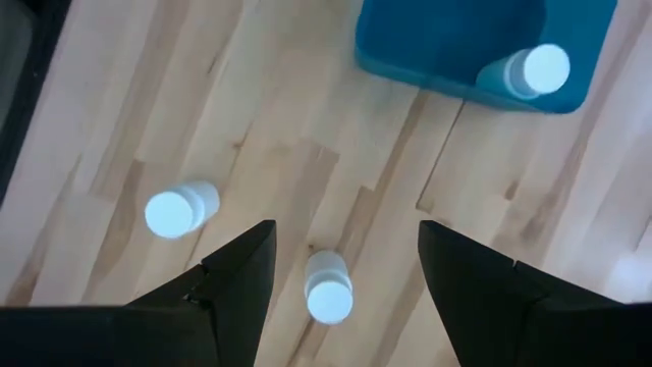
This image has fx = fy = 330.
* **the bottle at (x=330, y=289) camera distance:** 25.6 cm
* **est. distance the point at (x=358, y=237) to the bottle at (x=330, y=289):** 8.0 cm
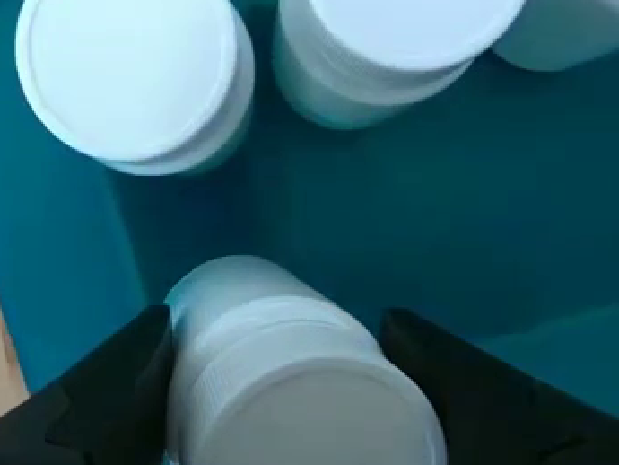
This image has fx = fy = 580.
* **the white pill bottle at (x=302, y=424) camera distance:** 7.9 cm
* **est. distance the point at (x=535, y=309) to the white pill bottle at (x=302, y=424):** 12.3 cm
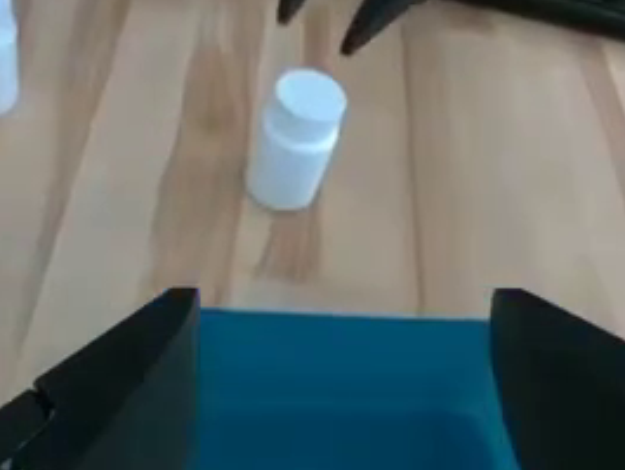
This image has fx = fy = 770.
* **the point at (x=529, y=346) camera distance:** 9.5 cm
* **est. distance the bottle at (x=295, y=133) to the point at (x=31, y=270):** 14.0 cm
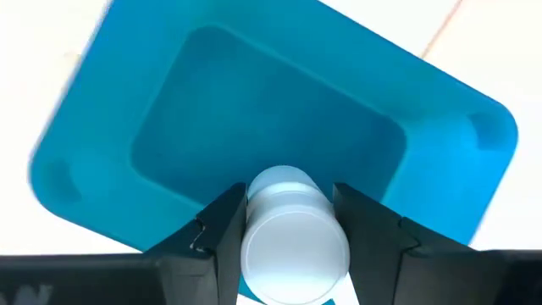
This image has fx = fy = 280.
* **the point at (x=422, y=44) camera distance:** 18.9 cm
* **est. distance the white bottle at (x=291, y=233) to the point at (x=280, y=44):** 12.0 cm
